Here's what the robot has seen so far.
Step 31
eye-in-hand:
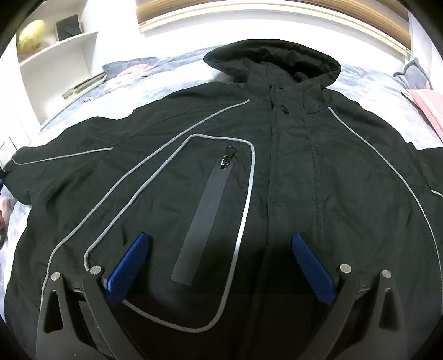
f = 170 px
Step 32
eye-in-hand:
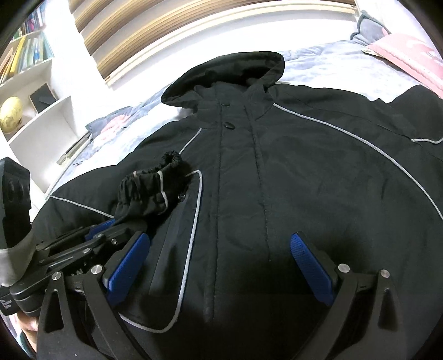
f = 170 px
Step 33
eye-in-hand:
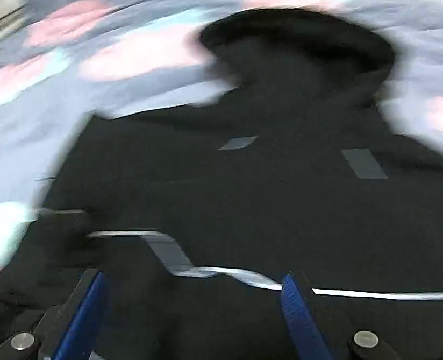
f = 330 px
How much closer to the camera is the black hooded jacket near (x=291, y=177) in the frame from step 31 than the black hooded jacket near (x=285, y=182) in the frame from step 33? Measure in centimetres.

17.2 cm

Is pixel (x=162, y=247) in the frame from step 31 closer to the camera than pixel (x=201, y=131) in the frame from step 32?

yes

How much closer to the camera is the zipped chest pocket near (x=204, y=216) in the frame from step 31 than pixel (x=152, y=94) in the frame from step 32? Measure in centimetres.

60.1 cm

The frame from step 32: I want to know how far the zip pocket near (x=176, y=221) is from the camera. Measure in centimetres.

approx. 15.0 cm

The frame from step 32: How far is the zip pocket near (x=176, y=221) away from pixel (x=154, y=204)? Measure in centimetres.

approx. 2.6 cm

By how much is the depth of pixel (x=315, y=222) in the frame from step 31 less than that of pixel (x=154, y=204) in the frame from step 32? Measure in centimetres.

4.8 cm

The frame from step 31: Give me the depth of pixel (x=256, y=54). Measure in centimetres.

approx. 27.3 cm

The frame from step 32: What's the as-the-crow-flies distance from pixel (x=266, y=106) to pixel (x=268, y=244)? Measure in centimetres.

approx. 18.5 cm

